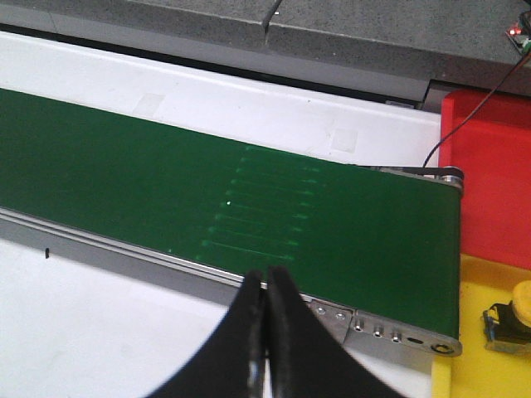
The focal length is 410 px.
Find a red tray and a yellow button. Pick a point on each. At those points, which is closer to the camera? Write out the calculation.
Red tray: pixel (489, 148), depth ~ 52.0 cm
Yellow button: pixel (523, 289), depth ~ 32.2 cm
Compare the depths: 32.2 < 52.0
Answer: yellow button
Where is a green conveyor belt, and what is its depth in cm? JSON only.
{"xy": [366, 240], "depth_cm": 35.5}
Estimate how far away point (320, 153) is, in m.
0.520
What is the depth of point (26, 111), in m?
0.467
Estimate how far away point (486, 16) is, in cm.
54.0
